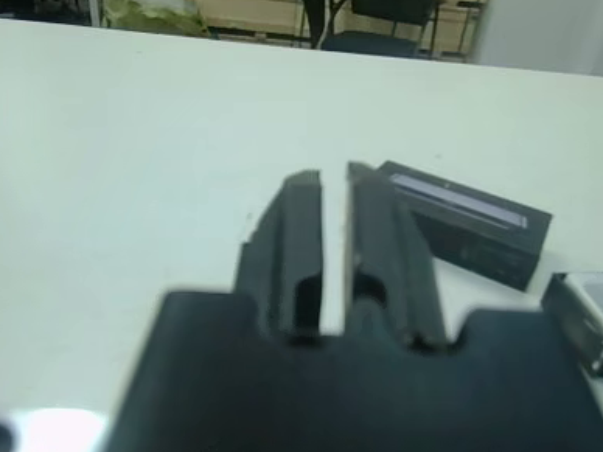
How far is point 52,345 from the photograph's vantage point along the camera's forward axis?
0.211 metres

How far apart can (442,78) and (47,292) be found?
528mm

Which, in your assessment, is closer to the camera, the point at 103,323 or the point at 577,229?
the point at 103,323

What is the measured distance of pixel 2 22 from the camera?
0.646m

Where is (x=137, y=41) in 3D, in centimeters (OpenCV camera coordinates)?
(-21.7, -24.6, 62.0)

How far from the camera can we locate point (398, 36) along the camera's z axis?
8.932ft

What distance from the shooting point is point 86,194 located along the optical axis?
0.312 metres

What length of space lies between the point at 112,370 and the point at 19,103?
1.099 ft

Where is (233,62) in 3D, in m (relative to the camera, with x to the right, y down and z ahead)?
(-0.085, -0.205, 0.578)

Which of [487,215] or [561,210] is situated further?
[561,210]

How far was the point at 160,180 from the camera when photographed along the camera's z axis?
0.332 meters

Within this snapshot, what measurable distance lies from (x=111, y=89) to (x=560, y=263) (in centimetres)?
43.7

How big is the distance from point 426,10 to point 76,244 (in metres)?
2.684

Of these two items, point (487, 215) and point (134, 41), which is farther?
point (134, 41)

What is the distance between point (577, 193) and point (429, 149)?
4.95 inches

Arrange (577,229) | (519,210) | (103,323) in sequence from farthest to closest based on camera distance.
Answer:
(577,229) → (519,210) → (103,323)

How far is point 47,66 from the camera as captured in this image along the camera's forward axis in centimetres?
51.6

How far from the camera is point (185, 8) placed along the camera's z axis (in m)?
2.388

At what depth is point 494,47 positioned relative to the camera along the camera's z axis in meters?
2.686

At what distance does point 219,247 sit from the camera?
0.274 meters

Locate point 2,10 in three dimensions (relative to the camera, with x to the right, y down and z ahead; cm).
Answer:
(-220.2, -159.6, 347.6)

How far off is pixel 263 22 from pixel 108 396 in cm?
279.2

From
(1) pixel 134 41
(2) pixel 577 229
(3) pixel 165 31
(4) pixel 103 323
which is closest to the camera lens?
(4) pixel 103 323
